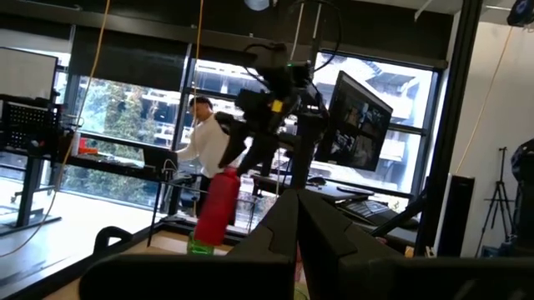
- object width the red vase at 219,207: 5 cm
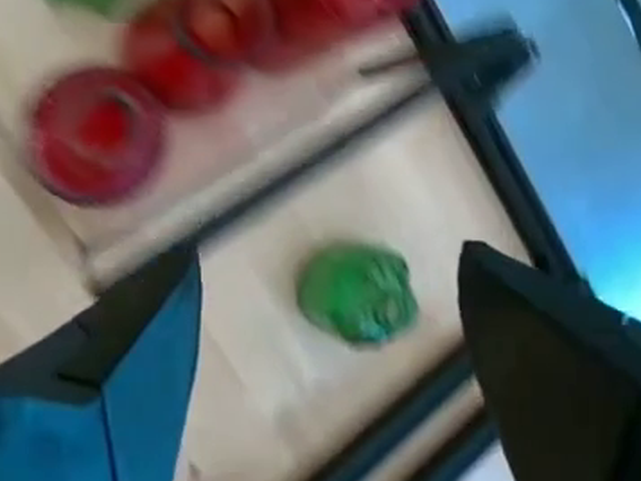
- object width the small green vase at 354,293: 8 cm
